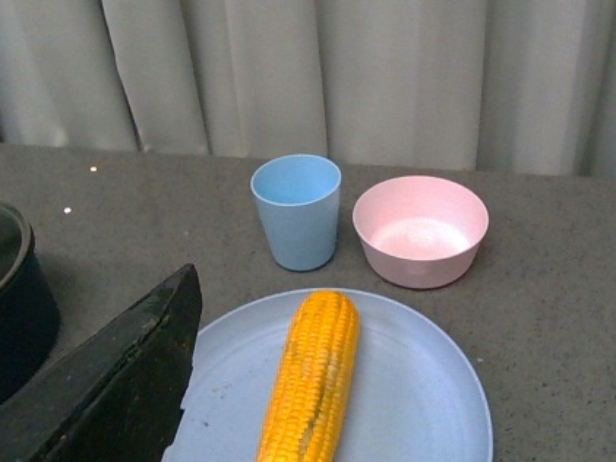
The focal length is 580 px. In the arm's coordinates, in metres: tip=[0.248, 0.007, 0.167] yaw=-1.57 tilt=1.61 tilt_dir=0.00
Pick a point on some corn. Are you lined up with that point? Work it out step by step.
Corn: at (306, 413)
Where the gripper would land, going straight down: below the image
Error right in the image ≈ -0.057 m
Error up in the image ≈ 0.152 m
Image right, in the arm's axes = (cos(yaw), sin(yaw)) = (cos(-1.57), sin(-1.57)) = (0.001, -1.000)
Image up, in the arm's axes = (-sin(yaw), cos(yaw)) = (1.000, 0.001)
Move = error right × image right + error up × image up = -0.057 × (0.001, -1.000) + 0.152 × (1.000, 0.001) = (0.152, 0.057) m
Goal = tip + move = (0.248, 0.007) + (0.152, 0.057) = (0.400, 0.064) m
Length of the move = √(0.152² + 0.057²) = 0.162 m
Lined up (within 0.02 m)? 0.162 ≥ 0.02, so no
